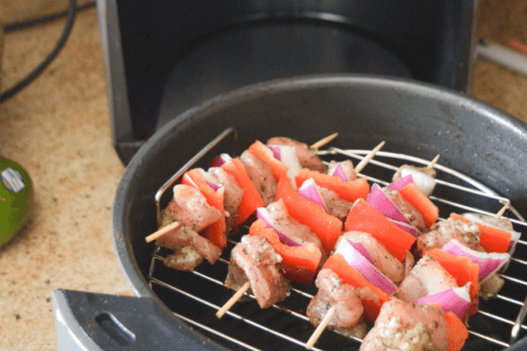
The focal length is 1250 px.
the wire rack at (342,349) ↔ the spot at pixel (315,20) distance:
31.2 cm
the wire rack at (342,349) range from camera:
67.9 cm
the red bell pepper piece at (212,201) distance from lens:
69.7 cm
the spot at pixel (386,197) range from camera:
71.2 cm
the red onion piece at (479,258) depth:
68.4 cm
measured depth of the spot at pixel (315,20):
93.4 cm
